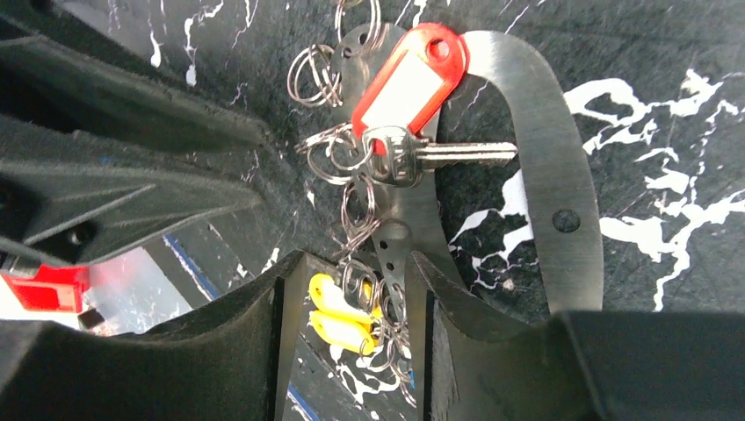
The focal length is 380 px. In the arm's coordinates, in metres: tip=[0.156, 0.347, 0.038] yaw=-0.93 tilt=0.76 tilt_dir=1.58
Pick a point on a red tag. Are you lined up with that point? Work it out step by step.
Red tag: pixel (415, 82)
Where the gripper would land if it went straight down: (377, 242)
Offset right in the image ~ 0.018 m
Offset up in the image ~ 0.065 m
Image right, in the arm's axes = (cos(yaw), sin(yaw)) = (cos(-0.93), sin(-0.93)) = (0.598, -0.802)
Image up, in the arm's axes = (-sin(yaw), cos(yaw)) = (0.802, 0.598)
Move = offset right * image right + offset up * image up = 0.018 * (0.598, -0.802) + 0.065 * (0.802, 0.598) = (0.063, 0.024) m
Goal = tip + move = (0.156, 0.347) + (0.063, 0.024) = (0.219, 0.371) m
Length of the move = sqrt(0.063**2 + 0.024**2) = 0.067 m
Lined up (within 0.02 m)? 0.067 >= 0.02, so no
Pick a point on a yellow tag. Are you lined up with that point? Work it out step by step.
Yellow tag: pixel (345, 333)
Where the gripper would land if it went straight down: (377, 242)
Offset right in the image ~ -0.023 m
Offset up in the image ~ -0.066 m
Image right, in the arm's axes = (cos(yaw), sin(yaw)) = (cos(-0.93), sin(-0.93)) = (0.598, -0.802)
Image up, in the arm's axes = (-sin(yaw), cos(yaw)) = (0.802, 0.598)
Move = offset right * image right + offset up * image up = -0.023 * (0.598, -0.802) + (-0.066) * (0.802, 0.598) = (-0.067, -0.021) m
Goal = tip + move = (0.156, 0.347) + (-0.067, -0.021) = (0.089, 0.326) m
Length of the move = sqrt((-0.067)**2 + (-0.021)**2) = 0.070 m
Lined up (within 0.02 m)? 0.070 >= 0.02, so no
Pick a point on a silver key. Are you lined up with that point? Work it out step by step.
Silver key: pixel (415, 155)
Where the gripper would land if it went straight down: (377, 242)
Offset right in the image ~ 0.017 m
Offset up in the image ~ 0.042 m
Image right, in the arm's axes = (cos(yaw), sin(yaw)) = (cos(-0.93), sin(-0.93)) = (0.598, -0.802)
Image up, in the arm's axes = (-sin(yaw), cos(yaw)) = (0.802, 0.598)
Move = offset right * image right + offset up * image up = 0.017 * (0.598, -0.802) + 0.042 * (0.802, 0.598) = (0.044, 0.011) m
Goal = tip + move = (0.156, 0.347) + (0.044, 0.011) = (0.200, 0.358) m
Length of the move = sqrt(0.044**2 + 0.011**2) = 0.045 m
Lined up (within 0.02 m)? 0.045 >= 0.02, so no
